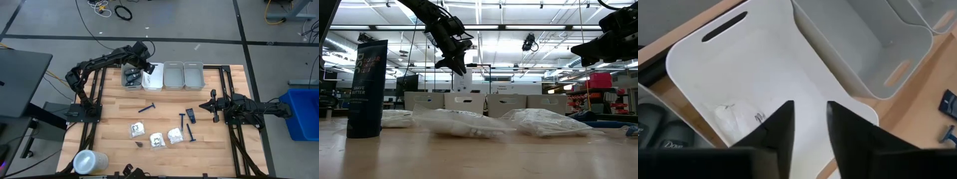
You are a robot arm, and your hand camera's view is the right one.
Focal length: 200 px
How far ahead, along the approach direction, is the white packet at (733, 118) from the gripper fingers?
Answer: 53 millimeters
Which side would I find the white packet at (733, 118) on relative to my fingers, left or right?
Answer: left
